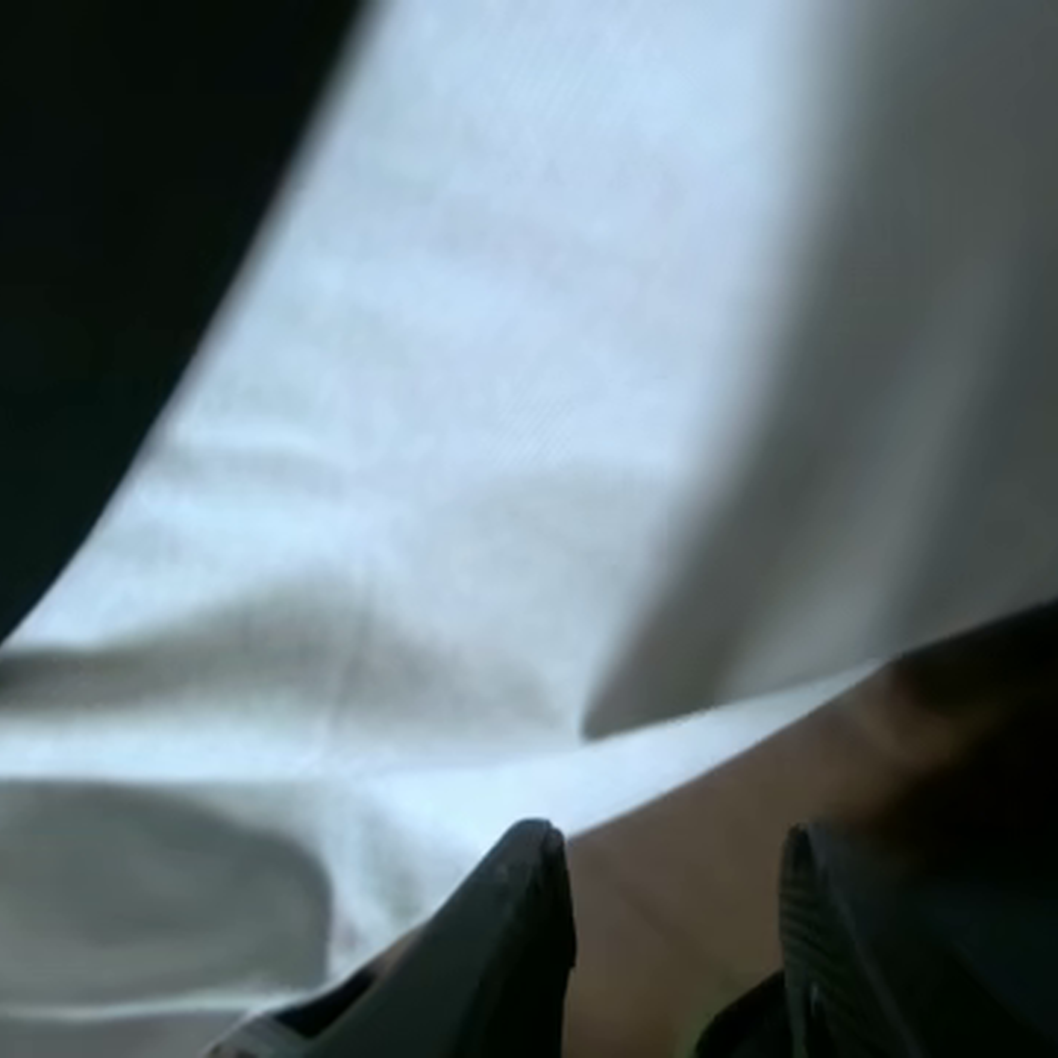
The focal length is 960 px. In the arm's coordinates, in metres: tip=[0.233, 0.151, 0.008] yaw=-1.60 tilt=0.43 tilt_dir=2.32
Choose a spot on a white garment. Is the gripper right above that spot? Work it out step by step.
White garment: pixel (789, 321)
Spot straight below the gripper: (712, 739)
Gap right in the picture: about 0.004 m
Gap up in the picture: about 0.054 m
Picture right, in the arm's axes = (cos(yaw), sin(yaw)) = (cos(-1.60), sin(-1.60)) = (-0.029, -1.000)
Picture up, in the arm's axes = (-sin(yaw), cos(yaw)) = (1.000, -0.029)
Move = gap right * picture right + gap up * picture up = 0.004 * (-0.029, -1.000) + 0.054 * (1.000, -0.029) = (0.054, -0.006) m
Goal = tip + move = (0.233, 0.151) + (0.054, -0.006) = (0.287, 0.145) m
Distance to move = sqrt(0.054^2 + (-0.006)^2) = 0.054 m
Lined up (within 0.02 m)? 0.054 >= 0.02, so no
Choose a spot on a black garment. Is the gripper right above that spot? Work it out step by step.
Black garment: pixel (10, 157)
Spot straight below the gripper: (712, 739)
Gap right in the picture: about -0.053 m
Gap up in the picture: about 0.061 m
Picture right, in the arm's axes = (cos(yaw), sin(yaw)) = (cos(-1.60), sin(-1.60)) = (-0.029, -1.000)
Picture up, in the arm's axes = (-sin(yaw), cos(yaw)) = (1.000, -0.029)
Move = gap right * picture right + gap up * picture up = -0.053 * (-0.029, -1.000) + 0.061 * (1.000, -0.029) = (0.063, 0.051) m
Goal = tip + move = (0.233, 0.151) + (0.063, 0.051) = (0.296, 0.202) m
Distance to move = sqrt(0.063^2 + 0.051^2) = 0.081 m
Lined up (within 0.02 m)? 0.081 >= 0.02, so no
